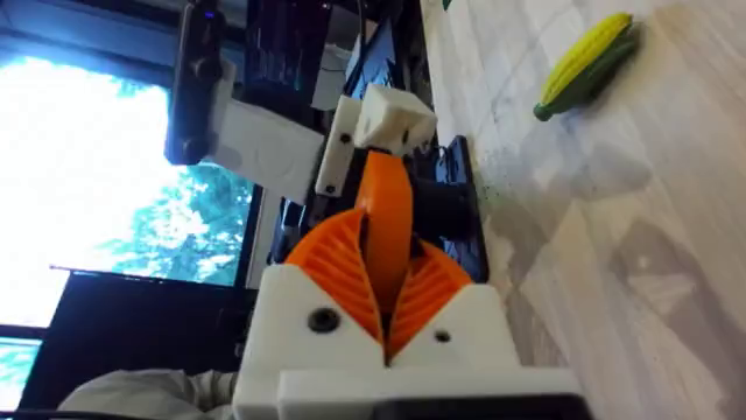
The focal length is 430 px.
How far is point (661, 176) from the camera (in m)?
0.260
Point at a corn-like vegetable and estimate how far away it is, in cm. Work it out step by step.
Pixel: (607, 44)
Opposite edges: (569, 51), (600, 82)
Apparent size = √((600 − 569)² + (82 − 51)²) = 44 px
Physical size ≈ 3.2 cm
Distance = focal length × physical size ÷ apparent size = 430 × 3.2 ÷ 44 = 31.3 cm
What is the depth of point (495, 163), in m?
0.453
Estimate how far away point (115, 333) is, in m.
1.712
